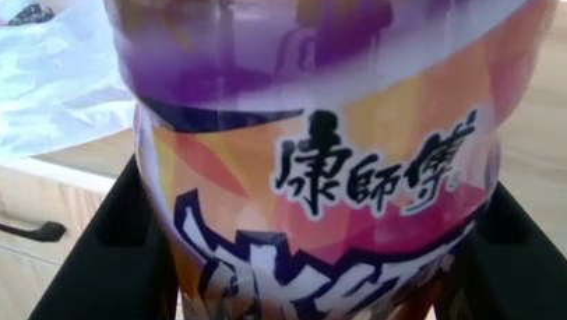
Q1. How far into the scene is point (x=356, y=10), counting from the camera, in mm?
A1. about 50 mm

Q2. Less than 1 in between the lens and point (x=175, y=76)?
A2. no

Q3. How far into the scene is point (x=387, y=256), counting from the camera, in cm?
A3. about 7.2 cm

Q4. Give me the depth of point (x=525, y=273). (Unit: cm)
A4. about 7.8 cm

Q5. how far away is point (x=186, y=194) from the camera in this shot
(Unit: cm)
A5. about 7.0 cm

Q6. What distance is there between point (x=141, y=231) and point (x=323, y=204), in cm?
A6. about 4.1 cm

